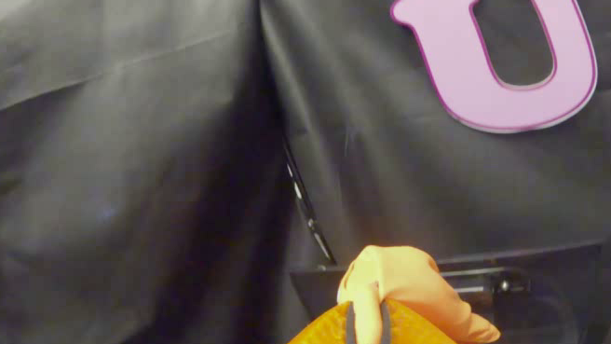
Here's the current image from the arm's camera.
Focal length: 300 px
**Question:** So how much further back is point [495, 238] than point [495, 33], then?
**Answer:** 111 mm

**Question:** How far away does the raised lid near [522, 271] sit from the point where this was shot?
**Answer:** 223 mm

**Question:** What's the distance from my viewpoint to point [533, 294]?
**Answer:** 220 mm

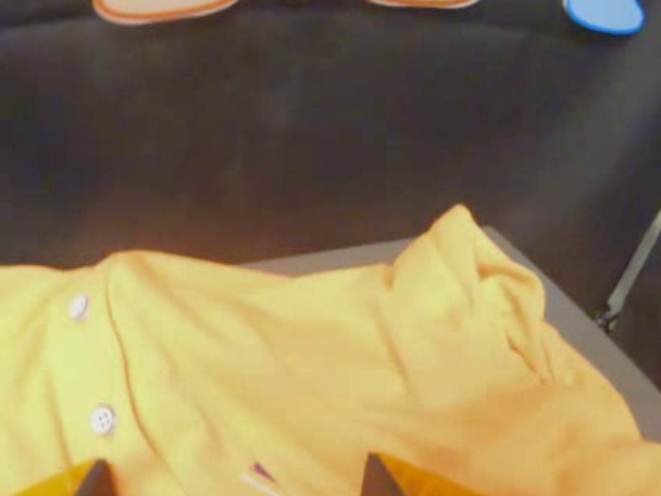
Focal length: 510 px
**Question:** So how much further back is the thin dark rod near [641, 256] than point [393, 198], then?
**Answer:** 314 mm

**Question:** How far away does point [432, 28] sit from the point where this was shot?
**Answer:** 443 mm

**Question:** What's the distance from my viewpoint to point [81, 216]?
**Answer:** 455 mm

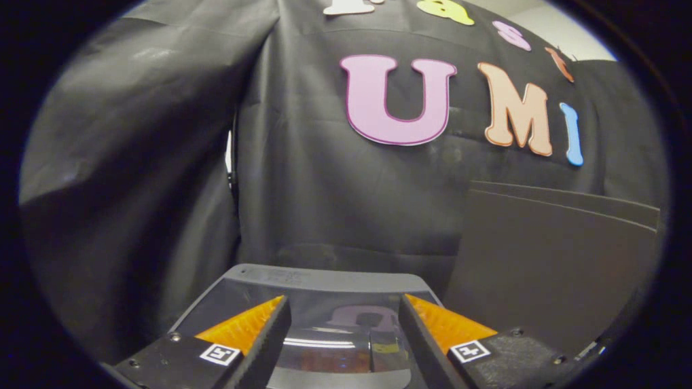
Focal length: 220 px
**Question:** How far away does point [225, 68] sit from the point where this was shot?
**Answer:** 362 mm

**Question:** What's the distance from my viewpoint to point [523, 106]?
**Answer:** 452 mm

